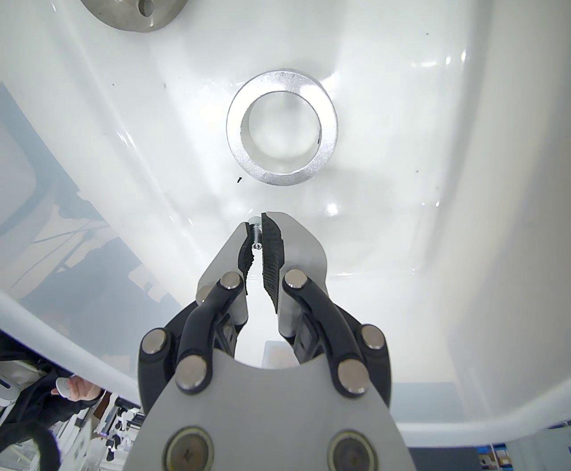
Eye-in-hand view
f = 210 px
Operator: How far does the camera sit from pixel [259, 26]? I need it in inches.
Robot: About 3.3 in.
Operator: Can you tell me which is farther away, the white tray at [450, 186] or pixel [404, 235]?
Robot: pixel [404, 235]
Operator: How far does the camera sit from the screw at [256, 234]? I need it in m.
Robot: Roughly 0.127 m.
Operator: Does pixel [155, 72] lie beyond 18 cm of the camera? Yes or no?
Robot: No.
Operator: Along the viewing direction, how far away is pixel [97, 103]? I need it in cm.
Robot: That's 11.3 cm.
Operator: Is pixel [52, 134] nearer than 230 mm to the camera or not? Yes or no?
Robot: Yes.
